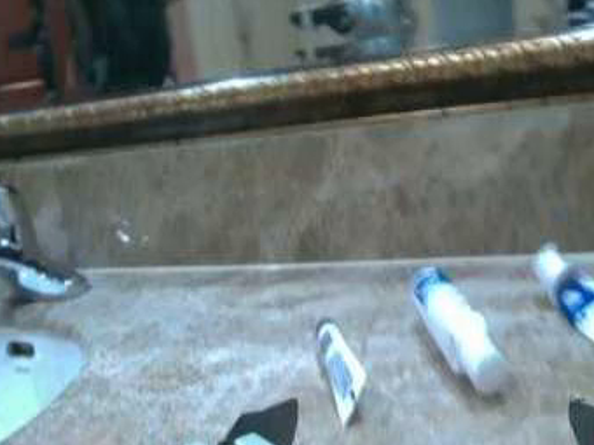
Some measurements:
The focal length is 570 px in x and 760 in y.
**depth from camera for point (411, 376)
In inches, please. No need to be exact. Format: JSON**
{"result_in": 18}

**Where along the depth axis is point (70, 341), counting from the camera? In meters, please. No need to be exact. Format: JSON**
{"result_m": 0.68}

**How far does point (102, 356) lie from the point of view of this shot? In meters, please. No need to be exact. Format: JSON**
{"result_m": 0.62}

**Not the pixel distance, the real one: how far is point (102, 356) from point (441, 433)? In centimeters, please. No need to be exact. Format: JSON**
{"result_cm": 37}

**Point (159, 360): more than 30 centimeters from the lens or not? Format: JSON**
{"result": true}

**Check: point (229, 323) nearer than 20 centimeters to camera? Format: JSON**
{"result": false}

